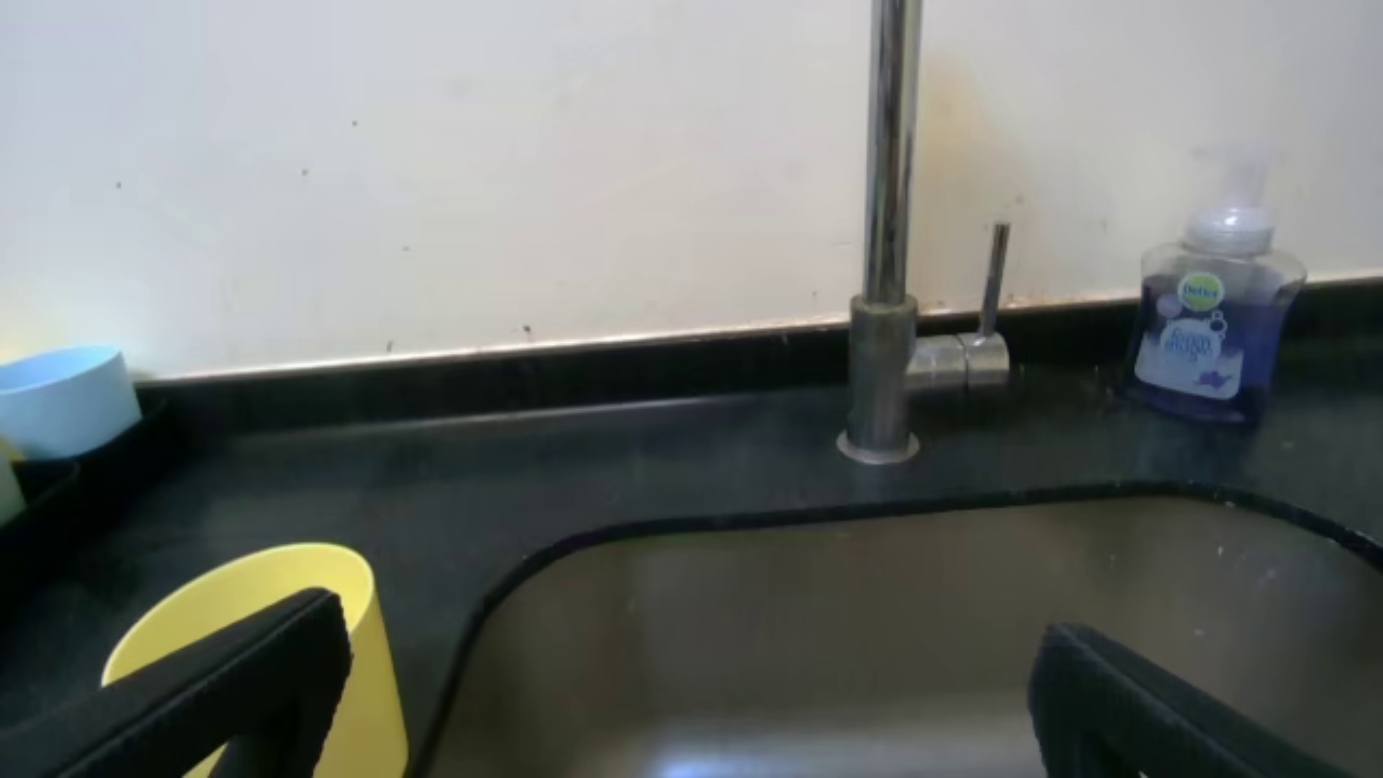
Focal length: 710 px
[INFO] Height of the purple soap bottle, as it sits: 5 inches
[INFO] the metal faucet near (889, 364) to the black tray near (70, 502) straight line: 18 inches
